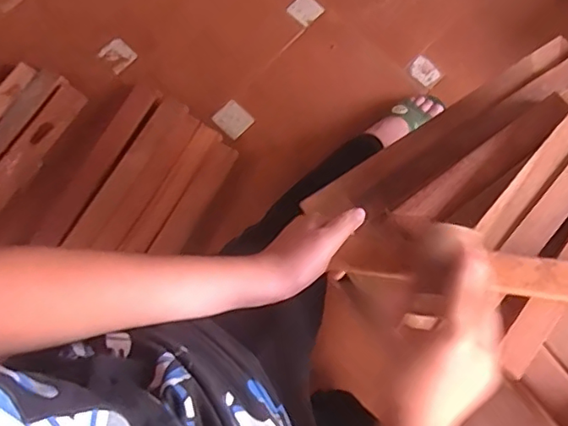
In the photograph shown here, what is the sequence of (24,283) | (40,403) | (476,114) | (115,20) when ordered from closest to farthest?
(40,403)
(24,283)
(476,114)
(115,20)

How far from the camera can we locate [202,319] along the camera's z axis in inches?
18.96

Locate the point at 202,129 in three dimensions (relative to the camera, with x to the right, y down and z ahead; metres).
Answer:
(-0.167, -0.174, 1.202)

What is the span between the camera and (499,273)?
498 millimetres

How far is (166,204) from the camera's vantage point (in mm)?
1182

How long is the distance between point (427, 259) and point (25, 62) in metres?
1.147

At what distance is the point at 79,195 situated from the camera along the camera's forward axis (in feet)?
3.913

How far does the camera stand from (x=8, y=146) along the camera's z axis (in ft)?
4.083

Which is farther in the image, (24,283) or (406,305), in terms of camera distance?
(406,305)

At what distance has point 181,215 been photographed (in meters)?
1.190

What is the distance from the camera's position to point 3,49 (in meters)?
1.324

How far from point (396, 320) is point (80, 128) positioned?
0.986m

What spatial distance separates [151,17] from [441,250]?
1.076 m

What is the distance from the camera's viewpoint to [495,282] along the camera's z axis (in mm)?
495

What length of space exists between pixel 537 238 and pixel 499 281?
7.8 cm

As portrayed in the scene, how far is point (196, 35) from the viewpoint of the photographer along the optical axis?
130.7 cm

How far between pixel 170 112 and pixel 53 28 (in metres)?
0.387

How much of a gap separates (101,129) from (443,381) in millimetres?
1017

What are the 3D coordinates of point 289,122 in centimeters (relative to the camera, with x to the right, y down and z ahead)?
(1.4, -20.0, 124.8)

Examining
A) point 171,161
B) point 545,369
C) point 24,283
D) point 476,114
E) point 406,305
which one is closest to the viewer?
point 24,283

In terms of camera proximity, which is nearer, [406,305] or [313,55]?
[406,305]

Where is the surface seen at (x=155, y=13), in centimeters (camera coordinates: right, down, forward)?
(-29.2, -46.0, 132.7)

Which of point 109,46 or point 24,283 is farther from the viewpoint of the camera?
point 109,46
